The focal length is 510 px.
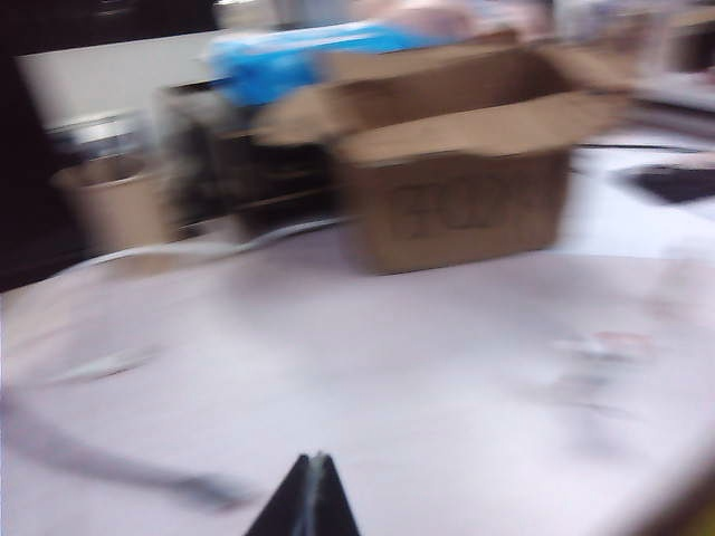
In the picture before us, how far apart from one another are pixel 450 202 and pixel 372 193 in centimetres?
6.7

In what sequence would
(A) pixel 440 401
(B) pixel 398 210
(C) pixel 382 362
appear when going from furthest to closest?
(B) pixel 398 210
(C) pixel 382 362
(A) pixel 440 401

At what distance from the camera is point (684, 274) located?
0.405m

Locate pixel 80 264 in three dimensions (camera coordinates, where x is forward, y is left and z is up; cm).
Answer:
(46.8, 26.2, 0.5)

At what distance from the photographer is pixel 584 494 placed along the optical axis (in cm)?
24.6

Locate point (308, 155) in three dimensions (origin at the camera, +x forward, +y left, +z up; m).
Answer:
(0.462, 0.053, 0.104)

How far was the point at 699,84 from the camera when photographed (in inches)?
27.96

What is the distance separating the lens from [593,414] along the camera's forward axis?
0.943ft

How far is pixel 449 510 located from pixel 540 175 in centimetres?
27.0

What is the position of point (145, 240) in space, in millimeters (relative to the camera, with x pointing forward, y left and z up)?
(431, 187, 24)

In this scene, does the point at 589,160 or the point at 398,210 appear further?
the point at 589,160

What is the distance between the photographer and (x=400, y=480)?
0.259 metres

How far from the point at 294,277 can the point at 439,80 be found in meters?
0.213

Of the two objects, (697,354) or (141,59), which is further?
(141,59)

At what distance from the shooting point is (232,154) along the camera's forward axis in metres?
0.438

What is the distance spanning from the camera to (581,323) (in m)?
0.359

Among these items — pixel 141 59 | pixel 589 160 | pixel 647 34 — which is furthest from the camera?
pixel 647 34

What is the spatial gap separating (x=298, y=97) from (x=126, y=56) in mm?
252

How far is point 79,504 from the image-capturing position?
0.258 m

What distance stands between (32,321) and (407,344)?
0.293m

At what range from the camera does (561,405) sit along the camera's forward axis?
295 mm

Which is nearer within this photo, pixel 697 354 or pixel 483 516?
pixel 483 516

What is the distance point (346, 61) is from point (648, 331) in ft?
1.059
